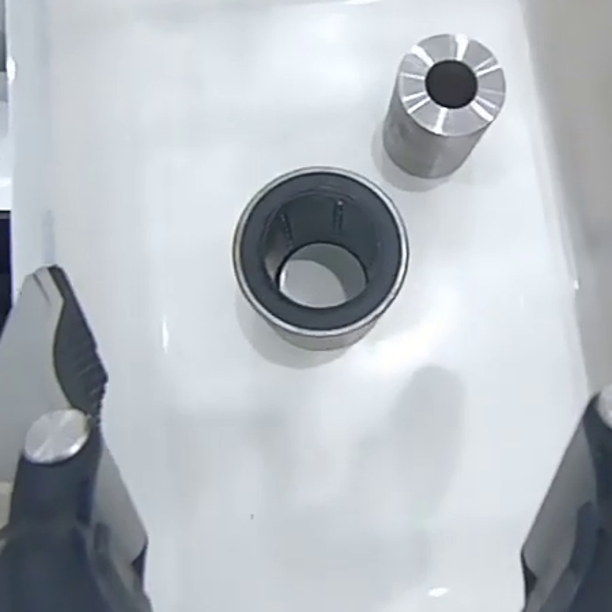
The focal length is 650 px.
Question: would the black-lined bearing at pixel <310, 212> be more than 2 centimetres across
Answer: Yes.

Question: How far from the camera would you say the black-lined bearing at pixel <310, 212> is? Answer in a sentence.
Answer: From the viewpoint of this photo, the black-lined bearing at pixel <310, 212> is 21.6 centimetres away.

